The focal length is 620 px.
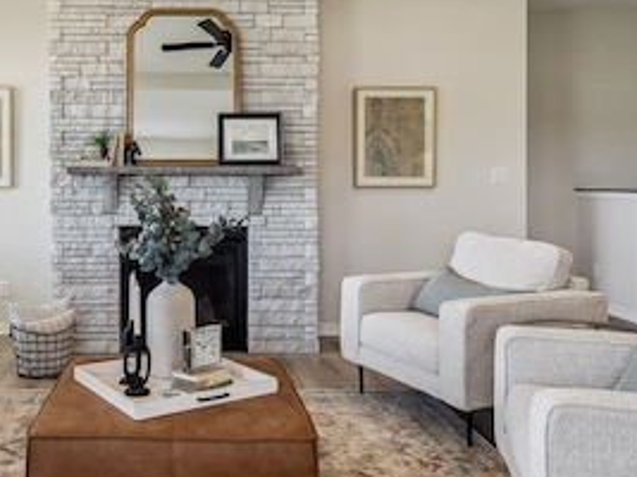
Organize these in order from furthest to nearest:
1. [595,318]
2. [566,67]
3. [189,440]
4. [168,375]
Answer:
[566,67] → [595,318] → [168,375] → [189,440]

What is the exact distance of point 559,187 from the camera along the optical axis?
233 inches

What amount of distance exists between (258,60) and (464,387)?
7.65ft

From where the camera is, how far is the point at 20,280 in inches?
164

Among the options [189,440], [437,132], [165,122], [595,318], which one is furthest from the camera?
[437,132]

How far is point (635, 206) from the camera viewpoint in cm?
528

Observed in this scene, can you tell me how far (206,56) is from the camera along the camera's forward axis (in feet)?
12.7

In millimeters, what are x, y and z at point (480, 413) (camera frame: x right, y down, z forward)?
(756, 849, 3380)

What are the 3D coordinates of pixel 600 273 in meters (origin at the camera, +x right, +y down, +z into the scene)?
(2.25, 0.24, 5.71)

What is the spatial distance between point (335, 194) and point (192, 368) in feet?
7.77

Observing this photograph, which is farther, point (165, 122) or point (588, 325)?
point (165, 122)

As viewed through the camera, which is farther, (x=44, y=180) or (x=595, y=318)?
(x=44, y=180)

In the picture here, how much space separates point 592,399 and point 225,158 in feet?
9.02

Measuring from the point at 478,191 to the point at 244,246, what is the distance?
1762 millimetres

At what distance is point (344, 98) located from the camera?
14.5ft

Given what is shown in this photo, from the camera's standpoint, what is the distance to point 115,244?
12.8 ft

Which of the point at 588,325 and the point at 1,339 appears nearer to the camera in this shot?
the point at 588,325

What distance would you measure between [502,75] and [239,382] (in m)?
3.26

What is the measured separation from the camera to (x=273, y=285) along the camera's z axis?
4.14m

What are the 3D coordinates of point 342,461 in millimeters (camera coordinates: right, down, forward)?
(63, 890, 2675)

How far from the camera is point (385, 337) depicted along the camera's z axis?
3214 mm

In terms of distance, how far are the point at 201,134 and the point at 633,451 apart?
297 centimetres

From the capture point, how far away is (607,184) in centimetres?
596
